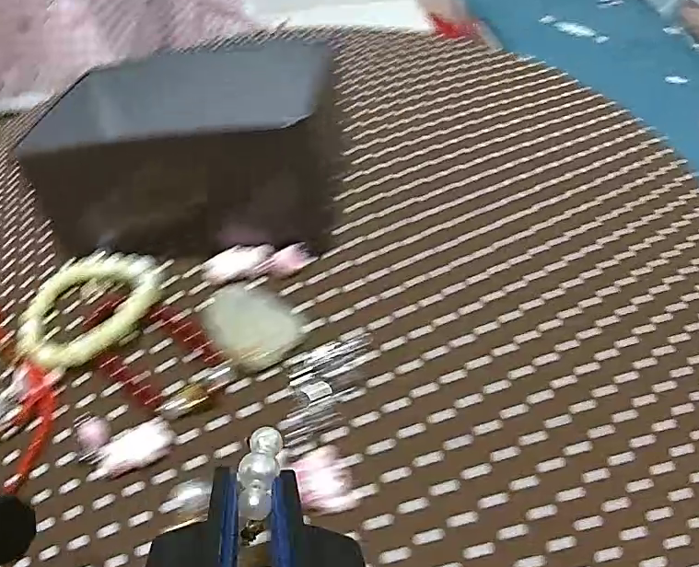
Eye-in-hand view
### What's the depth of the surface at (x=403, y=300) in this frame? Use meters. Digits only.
0.229

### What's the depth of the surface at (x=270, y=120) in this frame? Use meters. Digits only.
0.206

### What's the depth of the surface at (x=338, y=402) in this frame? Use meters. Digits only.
0.196

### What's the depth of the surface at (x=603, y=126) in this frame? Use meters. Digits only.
0.320

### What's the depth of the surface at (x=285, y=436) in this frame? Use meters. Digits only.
0.187

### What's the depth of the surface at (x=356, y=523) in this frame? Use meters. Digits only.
0.163

